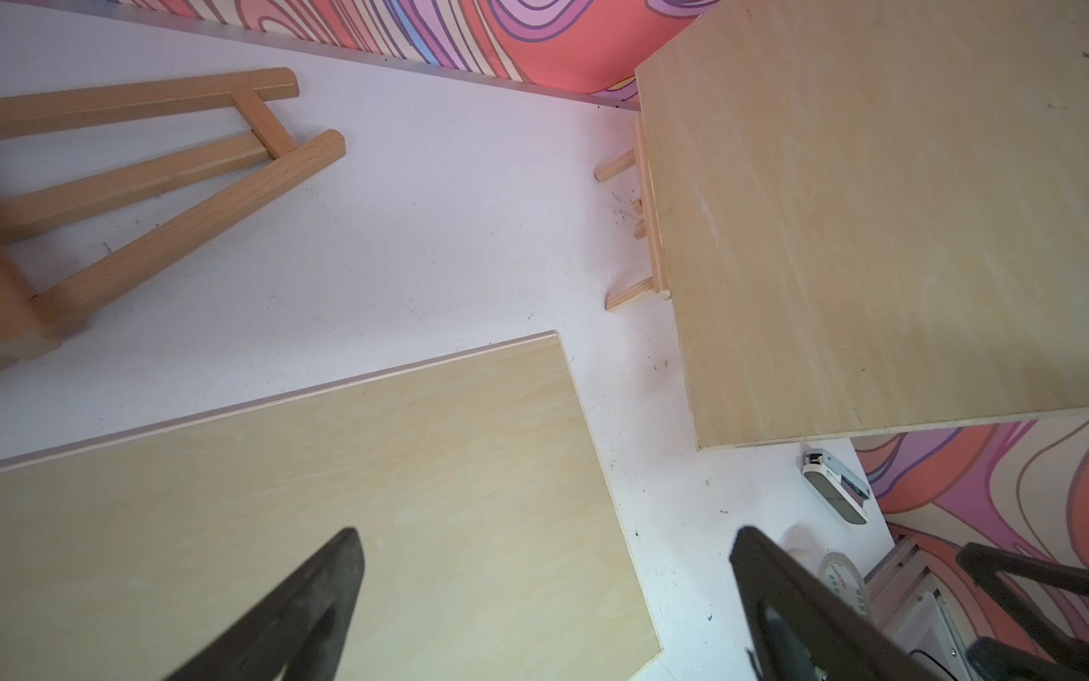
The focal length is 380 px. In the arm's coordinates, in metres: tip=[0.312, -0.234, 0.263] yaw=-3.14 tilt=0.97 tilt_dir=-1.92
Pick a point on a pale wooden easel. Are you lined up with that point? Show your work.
Pale wooden easel: at (240, 150)
Spot straight below the gripper: (404, 526)
Offset right in the picture ≈ -0.173 m
Offset up in the picture ≈ 0.269 m
Picture right, in the arm's axes = (cos(yaw), sin(yaw)) = (cos(-3.14), sin(-3.14)) = (-1.000, -0.002)
Picture up, in the arm's axes = (-sin(yaw), cos(yaw)) = (0.002, -1.000)
Move = offset right · picture right + offset up · picture up = -0.173 · (-1.000, -0.002) + 0.269 · (0.002, -1.000) = (0.174, -0.269) m
New position = tip + move = (0.312, -0.234) + (0.174, -0.269) = (0.486, -0.503) m
Distance to move = √(0.174² + (-0.269)²) = 0.320 m
Lined up (within 0.02 m)? 0.320 ≥ 0.02, so no
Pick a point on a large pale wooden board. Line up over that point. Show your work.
Large pale wooden board: at (868, 138)
Spot straight below the gripper: (404, 526)
Offset right in the picture ≈ 0.276 m
Offset up in the picture ≈ 0.263 m
Picture right, in the arm's axes = (cos(yaw), sin(yaw)) = (cos(-3.14), sin(-3.14)) = (-1.000, -0.002)
Picture up, in the arm's axes = (-sin(yaw), cos(yaw)) = (0.002, -1.000)
Move = offset right · picture right + offset up · picture up = 0.276 · (-1.000, -0.002) + 0.263 · (0.002, -1.000) = (-0.275, -0.264) m
New position = tip + move = (0.312, -0.234) + (-0.275, -0.264) = (0.037, -0.498) m
Distance to move = √((-0.275)² + (-0.264)²) = 0.381 m
Lined up already (within 0.02 m)? 0.381 ≥ 0.02, so no
